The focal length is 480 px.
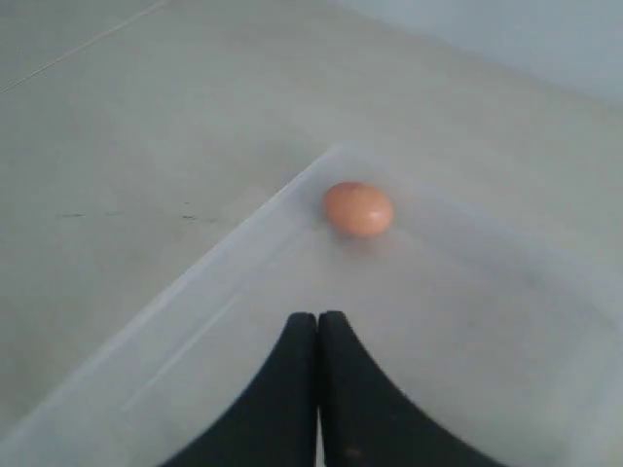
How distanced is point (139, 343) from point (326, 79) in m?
0.331

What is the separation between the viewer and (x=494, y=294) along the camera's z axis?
1.130ft

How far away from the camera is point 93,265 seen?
0.428 meters

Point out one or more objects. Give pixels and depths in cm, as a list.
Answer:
- egg (358, 208): 36.0 cm
- box wall (195, 282): 39.8 cm

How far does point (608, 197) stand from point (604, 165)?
0.116 ft

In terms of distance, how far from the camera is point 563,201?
1.264ft

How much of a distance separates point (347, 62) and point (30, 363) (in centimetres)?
42.2

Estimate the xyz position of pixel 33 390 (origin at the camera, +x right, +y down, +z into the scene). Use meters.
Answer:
(-0.211, 0.134, 0.369)

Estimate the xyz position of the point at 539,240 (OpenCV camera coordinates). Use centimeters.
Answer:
(17.4, 2.0, 36.6)

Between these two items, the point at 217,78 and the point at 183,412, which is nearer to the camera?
the point at 183,412

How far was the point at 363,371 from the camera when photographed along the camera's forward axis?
0.087 metres

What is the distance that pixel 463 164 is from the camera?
0.426m

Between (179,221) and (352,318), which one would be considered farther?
(179,221)

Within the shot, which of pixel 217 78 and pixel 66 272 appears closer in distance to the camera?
pixel 66 272

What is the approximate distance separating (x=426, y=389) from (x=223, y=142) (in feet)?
1.015

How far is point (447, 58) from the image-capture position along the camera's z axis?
1.706 ft

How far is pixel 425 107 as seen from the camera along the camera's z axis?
47.9cm

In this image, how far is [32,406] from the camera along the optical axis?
36.3cm
